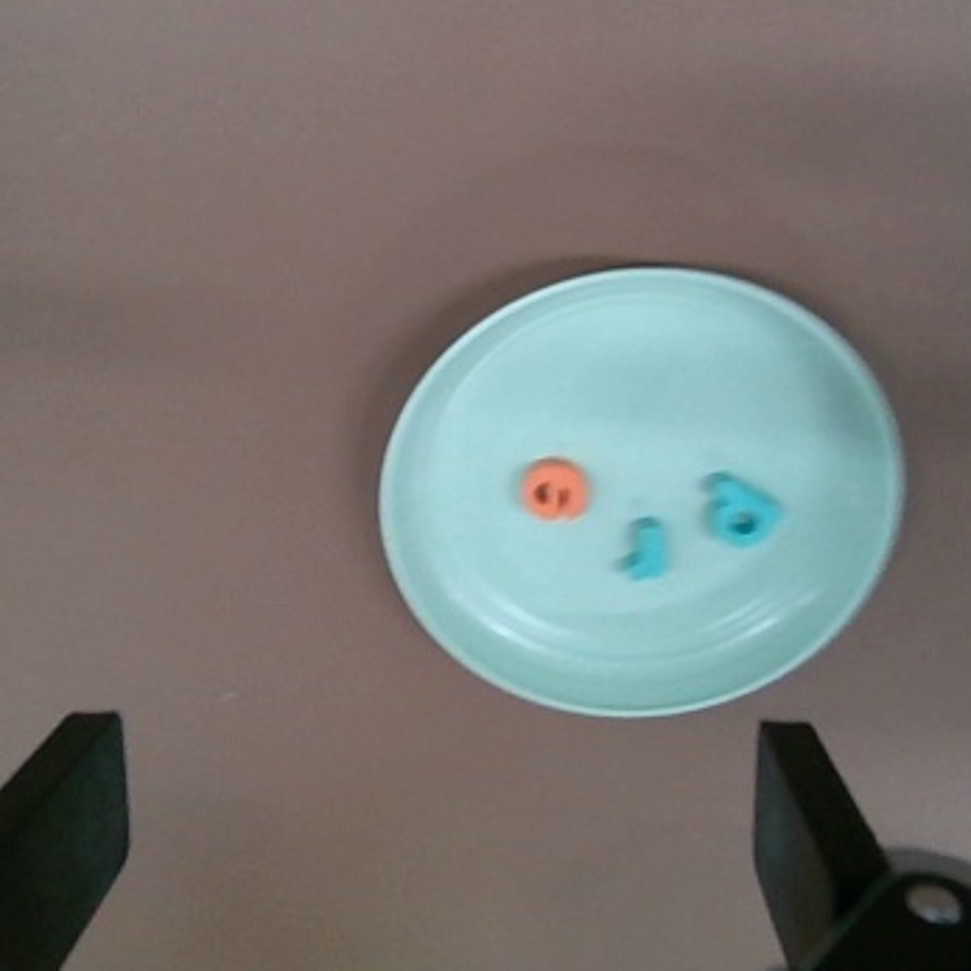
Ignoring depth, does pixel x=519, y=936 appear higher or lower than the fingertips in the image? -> lower
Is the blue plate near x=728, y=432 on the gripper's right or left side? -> right
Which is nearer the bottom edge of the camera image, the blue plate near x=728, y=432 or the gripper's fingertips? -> the gripper's fingertips
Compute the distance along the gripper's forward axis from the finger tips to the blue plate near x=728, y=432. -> approx. 10in
